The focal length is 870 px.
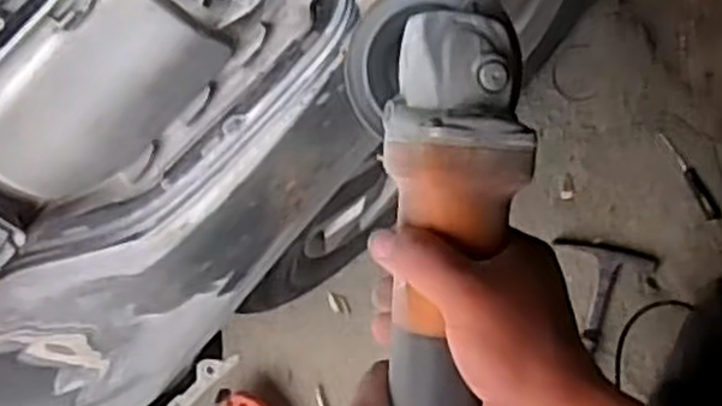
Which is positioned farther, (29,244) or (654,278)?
(654,278)

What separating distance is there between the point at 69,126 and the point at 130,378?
27.3 centimetres

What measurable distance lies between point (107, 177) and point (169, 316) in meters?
0.154

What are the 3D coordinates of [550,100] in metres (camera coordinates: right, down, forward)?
(0.282, -0.152, 1.279)

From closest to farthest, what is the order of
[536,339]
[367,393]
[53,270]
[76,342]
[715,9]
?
1. [536,339]
2. [367,393]
3. [53,270]
4. [76,342]
5. [715,9]

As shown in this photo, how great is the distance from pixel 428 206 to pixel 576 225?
91.0 centimetres

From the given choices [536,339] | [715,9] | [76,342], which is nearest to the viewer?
[536,339]

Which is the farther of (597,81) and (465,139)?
(597,81)

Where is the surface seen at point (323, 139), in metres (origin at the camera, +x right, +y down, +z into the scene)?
(-0.023, -0.041, 0.568)

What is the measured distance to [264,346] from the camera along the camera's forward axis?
1418 mm

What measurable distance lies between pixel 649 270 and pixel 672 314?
0.238ft

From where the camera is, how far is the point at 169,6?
0.439 meters

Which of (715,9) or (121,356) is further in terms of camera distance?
(715,9)

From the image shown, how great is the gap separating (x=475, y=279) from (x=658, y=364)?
975 millimetres

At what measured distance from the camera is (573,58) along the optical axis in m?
1.264

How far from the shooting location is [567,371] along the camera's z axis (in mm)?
401

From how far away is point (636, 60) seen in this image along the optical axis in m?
1.251

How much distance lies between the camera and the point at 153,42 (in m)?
0.447

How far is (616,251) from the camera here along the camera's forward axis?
1301 mm

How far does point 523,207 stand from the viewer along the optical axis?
4.242 feet

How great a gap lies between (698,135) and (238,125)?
914mm

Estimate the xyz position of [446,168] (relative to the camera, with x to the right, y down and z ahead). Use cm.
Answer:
(4.2, -1.7, 43.1)

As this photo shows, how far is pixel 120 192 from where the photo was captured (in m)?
0.518
